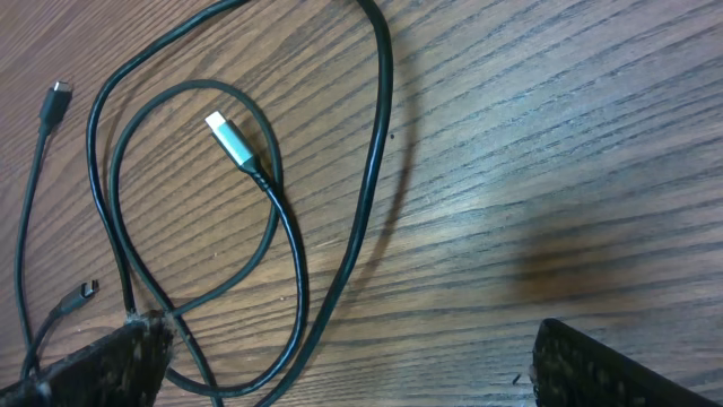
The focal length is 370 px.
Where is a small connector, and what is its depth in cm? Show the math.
Pixel: (59, 95)
Opposite edges: (46, 131), (63, 82)
Apparent size = √((63 - 46)² + (131 - 82)²) = 52 px
True size ≈ 3.7 cm
Distance from the camera = focal length × true size / apparent size = 370 × 3.7 / 52 = 26.3 cm
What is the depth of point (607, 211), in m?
0.123
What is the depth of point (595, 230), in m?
0.124
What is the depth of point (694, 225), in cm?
11.3
